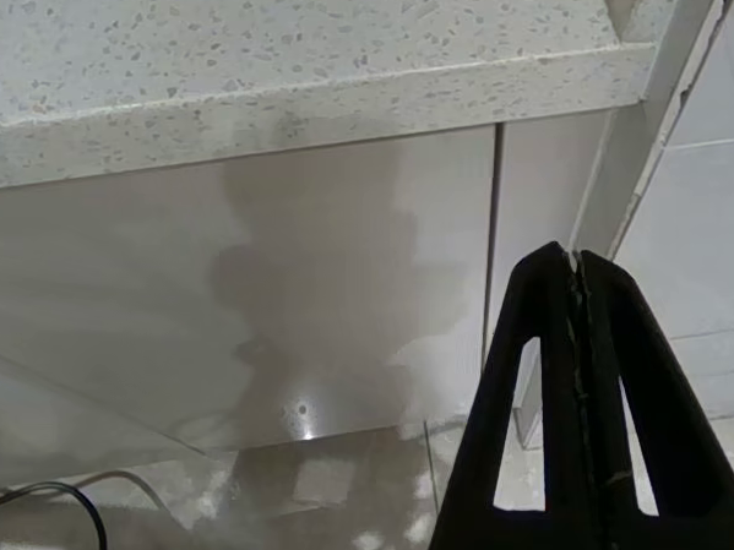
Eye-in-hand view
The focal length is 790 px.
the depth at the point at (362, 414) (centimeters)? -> It's roughly 92.7 centimeters from the lens.
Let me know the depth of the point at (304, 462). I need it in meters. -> Its depth is about 1.054 meters.
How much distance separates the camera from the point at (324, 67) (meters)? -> That's 0.291 meters.
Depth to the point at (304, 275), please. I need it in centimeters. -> I'd say 50.5 centimeters.
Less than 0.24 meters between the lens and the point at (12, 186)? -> No
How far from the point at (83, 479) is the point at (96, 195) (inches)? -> Looks like 31.5 inches.
